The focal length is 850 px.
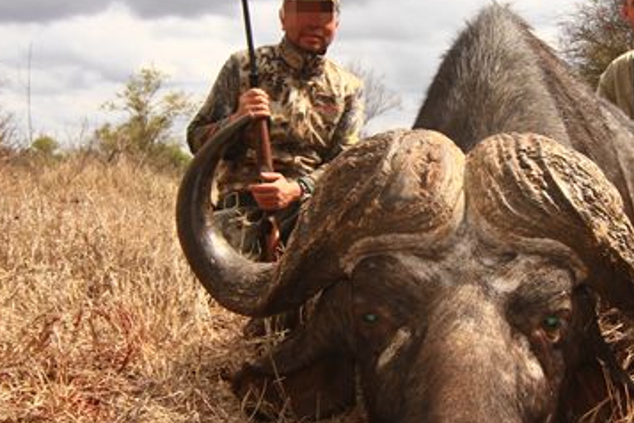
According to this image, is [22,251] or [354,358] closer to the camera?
[354,358]

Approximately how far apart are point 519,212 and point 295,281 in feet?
2.94

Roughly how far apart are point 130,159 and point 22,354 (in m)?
10.2

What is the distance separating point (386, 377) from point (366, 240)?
1.56 ft

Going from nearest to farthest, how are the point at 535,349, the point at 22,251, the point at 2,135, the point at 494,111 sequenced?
the point at 535,349, the point at 494,111, the point at 22,251, the point at 2,135

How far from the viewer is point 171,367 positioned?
13.6 ft

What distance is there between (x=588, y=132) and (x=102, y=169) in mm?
9091

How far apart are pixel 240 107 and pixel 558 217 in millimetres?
2930

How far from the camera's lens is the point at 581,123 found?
407 cm

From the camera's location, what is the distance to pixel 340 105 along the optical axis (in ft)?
20.5

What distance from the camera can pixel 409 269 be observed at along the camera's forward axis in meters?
2.82

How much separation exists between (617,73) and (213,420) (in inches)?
168

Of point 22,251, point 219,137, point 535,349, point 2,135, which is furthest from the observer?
point 2,135

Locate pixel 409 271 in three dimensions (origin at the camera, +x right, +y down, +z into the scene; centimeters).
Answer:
(31, 20, 282)

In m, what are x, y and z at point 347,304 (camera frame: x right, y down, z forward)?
(0.11, 0.35, 3.18)

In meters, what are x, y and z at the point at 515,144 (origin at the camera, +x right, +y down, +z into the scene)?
(0.70, -0.24, 2.95)

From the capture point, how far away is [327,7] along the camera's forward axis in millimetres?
6037

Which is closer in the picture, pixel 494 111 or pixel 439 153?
pixel 439 153

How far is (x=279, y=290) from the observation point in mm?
3187

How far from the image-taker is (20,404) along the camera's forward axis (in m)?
3.62

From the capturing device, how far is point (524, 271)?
8.99 ft

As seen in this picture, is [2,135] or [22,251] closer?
[22,251]

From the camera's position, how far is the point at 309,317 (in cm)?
346
